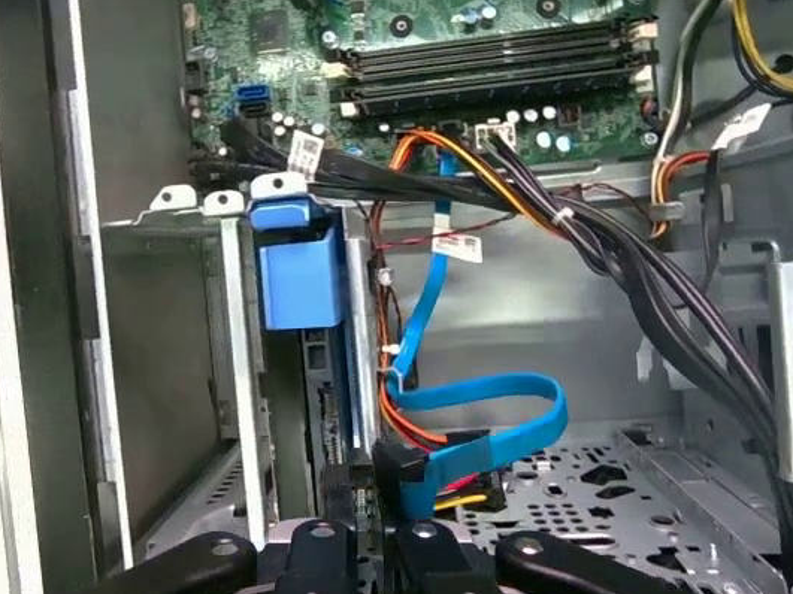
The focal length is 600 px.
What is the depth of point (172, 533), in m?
0.213
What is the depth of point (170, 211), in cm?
18.9
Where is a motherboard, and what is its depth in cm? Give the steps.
Pixel: (356, 18)
Endpoints: (184, 31), (653, 31)
Size in the image = 653 - 184 = 469 px
Physical size ~ 24.1 cm
Distance from the camera = focal length * physical size / size in the image = 600 * 24.1 / 469 = 30.8 cm
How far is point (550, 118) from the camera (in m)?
0.303
